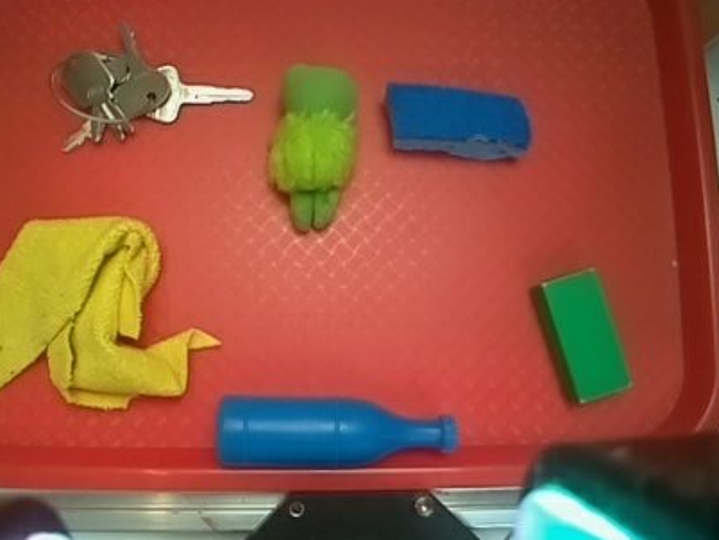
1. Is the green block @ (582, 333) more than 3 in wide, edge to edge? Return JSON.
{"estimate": false}
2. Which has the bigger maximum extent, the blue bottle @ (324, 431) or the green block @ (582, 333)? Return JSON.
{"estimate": "blue bottle"}
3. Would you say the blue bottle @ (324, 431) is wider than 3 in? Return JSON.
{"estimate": false}
